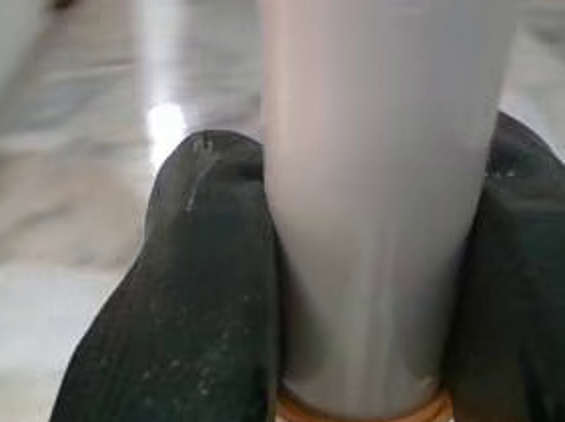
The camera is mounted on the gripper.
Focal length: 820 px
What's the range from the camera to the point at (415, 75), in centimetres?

6.3 centimetres

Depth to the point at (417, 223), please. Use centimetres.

7.3 centimetres

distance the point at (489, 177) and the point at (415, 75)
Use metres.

0.024 metres

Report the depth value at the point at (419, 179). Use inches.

2.8 inches

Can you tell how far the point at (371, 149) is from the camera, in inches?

2.6 inches

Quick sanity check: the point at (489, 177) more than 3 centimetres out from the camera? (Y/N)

Y

